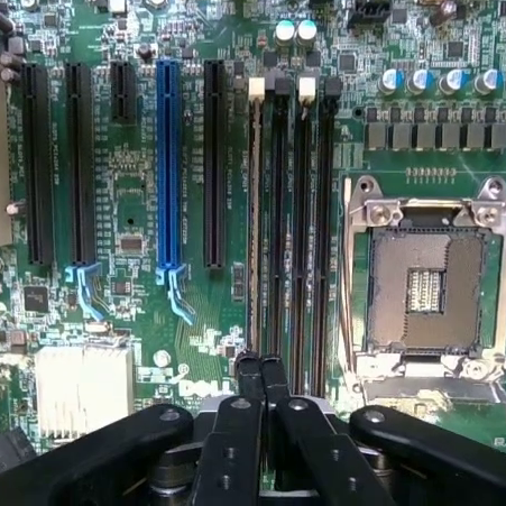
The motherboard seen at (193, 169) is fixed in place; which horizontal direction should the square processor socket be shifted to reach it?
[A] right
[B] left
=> B
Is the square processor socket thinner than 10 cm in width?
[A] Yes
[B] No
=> A
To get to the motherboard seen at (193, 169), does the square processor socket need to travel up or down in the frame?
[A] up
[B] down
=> A
